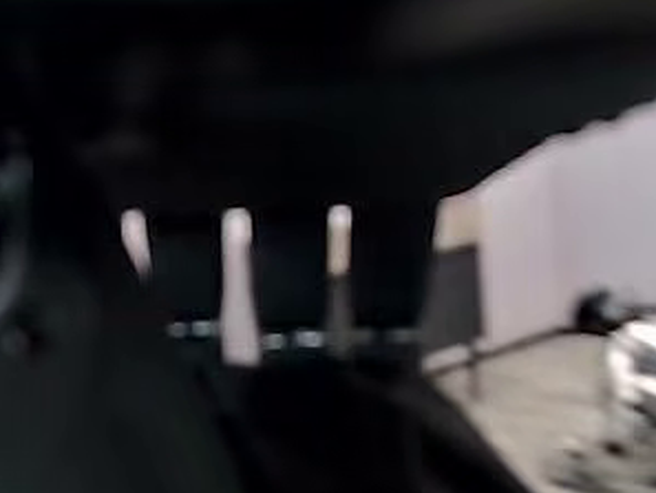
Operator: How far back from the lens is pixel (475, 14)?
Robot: 5.6cm
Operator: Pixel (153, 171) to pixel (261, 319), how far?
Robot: 5.4cm
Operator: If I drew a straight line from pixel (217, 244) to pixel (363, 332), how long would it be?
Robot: 3.0cm
